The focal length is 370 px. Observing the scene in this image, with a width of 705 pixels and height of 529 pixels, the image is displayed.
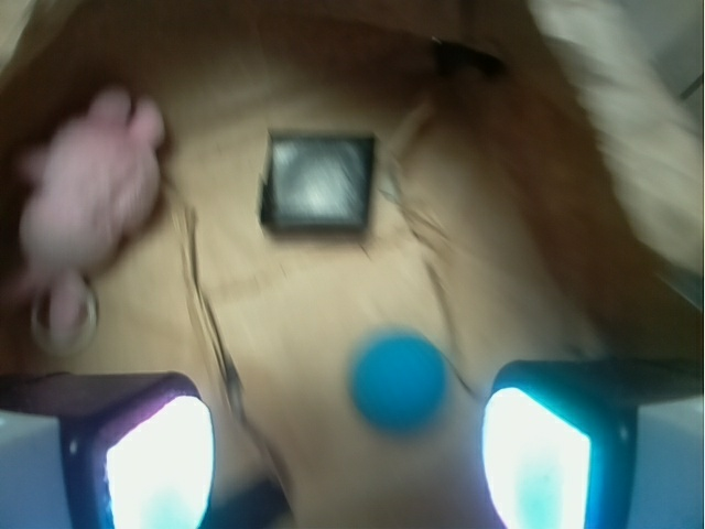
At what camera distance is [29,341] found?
158 millimetres

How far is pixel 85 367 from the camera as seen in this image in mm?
160

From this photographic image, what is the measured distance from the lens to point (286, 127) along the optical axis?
0.181m

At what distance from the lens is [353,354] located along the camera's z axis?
16.4 centimetres

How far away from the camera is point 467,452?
0.518 feet

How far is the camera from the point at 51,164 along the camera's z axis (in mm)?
143

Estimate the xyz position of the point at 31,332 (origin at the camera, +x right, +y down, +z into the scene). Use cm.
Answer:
(-14.1, 2.9, 15.8)

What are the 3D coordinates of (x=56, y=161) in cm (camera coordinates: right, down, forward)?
(-11.7, -4.5, 14.4)

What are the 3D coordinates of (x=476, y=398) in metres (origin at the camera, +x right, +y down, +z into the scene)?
(0.065, 0.059, 0.164)

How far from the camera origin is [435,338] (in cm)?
16.7

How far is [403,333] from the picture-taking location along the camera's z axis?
0.544 feet

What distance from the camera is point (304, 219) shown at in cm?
16.0
